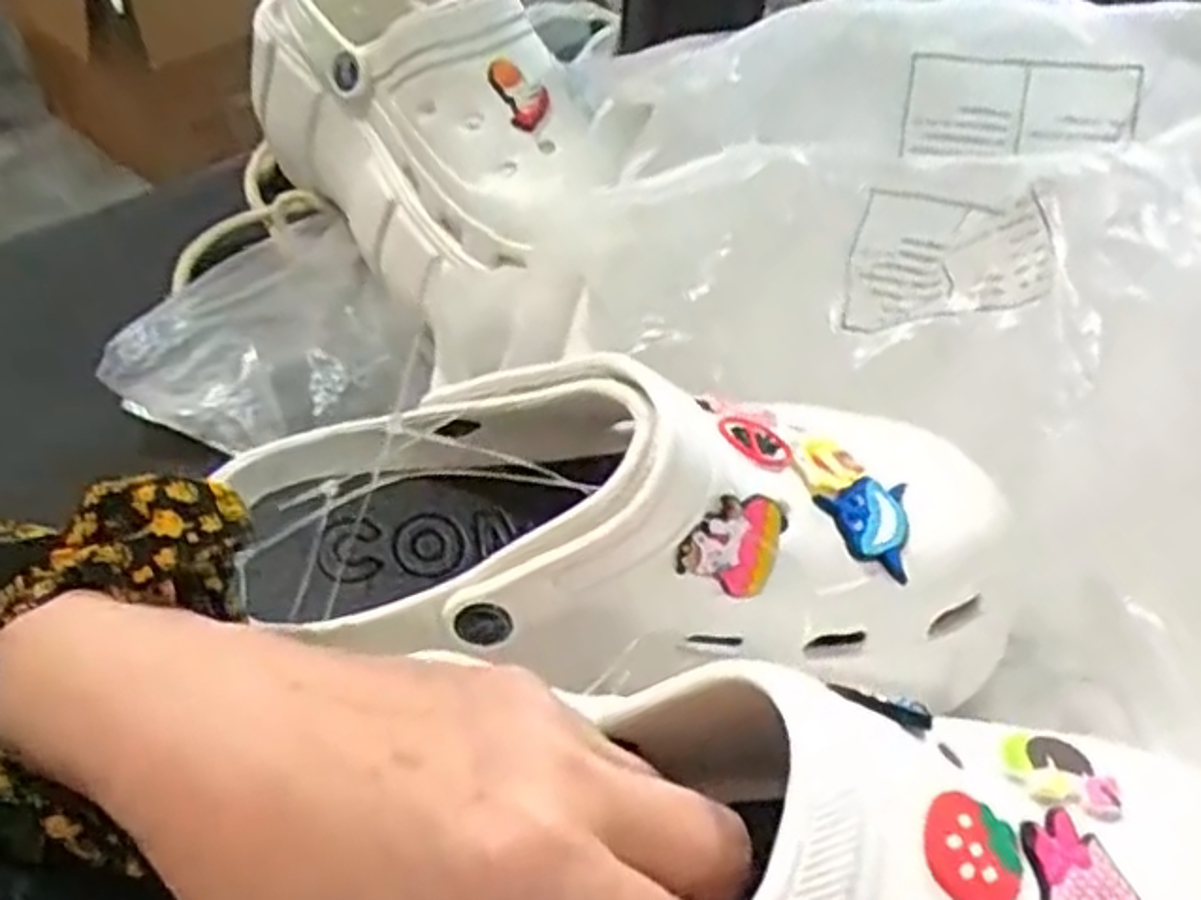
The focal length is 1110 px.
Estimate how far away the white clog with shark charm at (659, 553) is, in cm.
32.7
